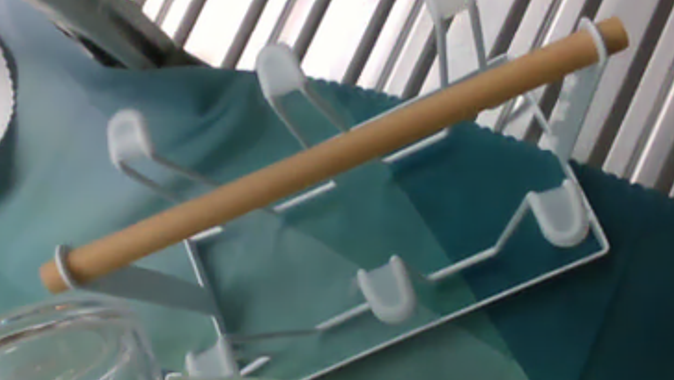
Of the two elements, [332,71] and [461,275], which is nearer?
[461,275]

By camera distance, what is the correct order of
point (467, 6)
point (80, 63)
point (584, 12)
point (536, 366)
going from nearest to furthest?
1. point (467, 6)
2. point (536, 366)
3. point (584, 12)
4. point (80, 63)

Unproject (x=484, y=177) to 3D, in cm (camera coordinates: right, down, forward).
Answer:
(8.8, -0.8, 50.0)

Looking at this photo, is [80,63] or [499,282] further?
[80,63]

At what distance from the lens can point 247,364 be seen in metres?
0.504

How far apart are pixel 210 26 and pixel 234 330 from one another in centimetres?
20.0

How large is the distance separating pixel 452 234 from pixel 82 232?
23.7 centimetres

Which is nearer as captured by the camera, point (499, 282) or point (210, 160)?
point (499, 282)

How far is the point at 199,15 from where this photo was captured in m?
0.560

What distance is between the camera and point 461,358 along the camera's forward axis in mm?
482

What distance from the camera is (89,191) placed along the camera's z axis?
54.4 cm

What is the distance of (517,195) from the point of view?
1.622 feet

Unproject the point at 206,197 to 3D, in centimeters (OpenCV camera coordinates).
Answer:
(-5.2, 0.3, 33.5)

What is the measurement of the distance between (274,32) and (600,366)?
28.7 centimetres

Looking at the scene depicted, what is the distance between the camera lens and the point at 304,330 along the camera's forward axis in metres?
0.494

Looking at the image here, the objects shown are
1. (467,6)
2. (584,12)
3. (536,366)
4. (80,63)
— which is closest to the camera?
(467,6)

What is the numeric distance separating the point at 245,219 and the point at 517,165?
170mm

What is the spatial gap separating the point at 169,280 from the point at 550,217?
21.7 centimetres

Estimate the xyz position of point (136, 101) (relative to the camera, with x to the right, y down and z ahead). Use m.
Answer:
(-0.129, -0.057, 0.542)

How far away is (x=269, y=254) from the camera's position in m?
0.515

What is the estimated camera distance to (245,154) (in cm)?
52.5

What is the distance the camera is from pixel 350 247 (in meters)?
0.507

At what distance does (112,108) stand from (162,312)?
0.451 feet
